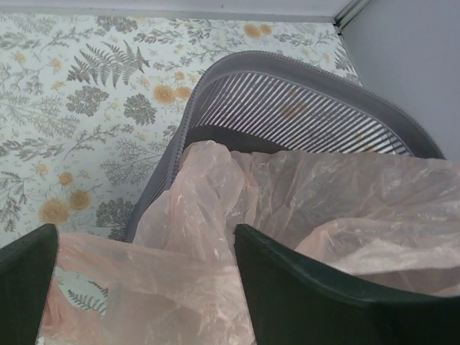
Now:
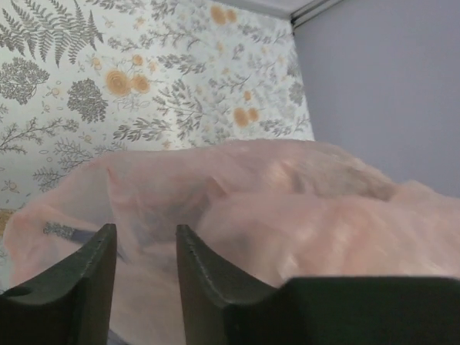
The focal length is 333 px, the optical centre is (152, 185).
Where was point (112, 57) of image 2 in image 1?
[158, 76]
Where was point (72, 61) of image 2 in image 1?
[126, 83]
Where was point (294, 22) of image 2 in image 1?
[339, 23]
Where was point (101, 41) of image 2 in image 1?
[148, 66]
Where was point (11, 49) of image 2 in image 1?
[81, 81]
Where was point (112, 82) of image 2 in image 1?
[159, 94]
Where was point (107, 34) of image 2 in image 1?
[152, 60]
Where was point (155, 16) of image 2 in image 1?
[192, 41]
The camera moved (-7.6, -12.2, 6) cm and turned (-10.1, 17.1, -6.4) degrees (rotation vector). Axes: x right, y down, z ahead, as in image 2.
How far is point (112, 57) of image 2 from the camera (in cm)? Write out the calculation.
In image 1: (158, 76)
Lens distortion: small
With the camera's turn undone = (158, 76) rotated by (10.1, -17.1, 6.4) degrees = (70, -4)
Disparity in y = -4 - 57 = -61 px
Pixels from centre = -4 - 185 = -189 px
Depth = (focal length * move down - pixels from centre * move ahead) / disparity = (333 * (-12.2) - (-189) * 6) / (-61) = (-4062.6 - (-1134)) / (-61) = -2928.6 / (-61) = 48.0 cm
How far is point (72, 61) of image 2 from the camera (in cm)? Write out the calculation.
In image 1: (126, 83)
Lens distortion: small
With the camera's turn undone = (126, 83) rotated by (10.1, -17.1, 6.4) degrees = (31, -5)
Disparity in y = -5 - 61 = -66 px
Pixels from centre = -5 - 185 = -190 px
Depth = (focal length * move down - pixels from centre * move ahead) / disparity = (333 * (-12.2) - (-190) * 6) / (-66) = (-4062.6 - (-1140)) / (-66) = -2922.6 / (-66) = 44.3 cm
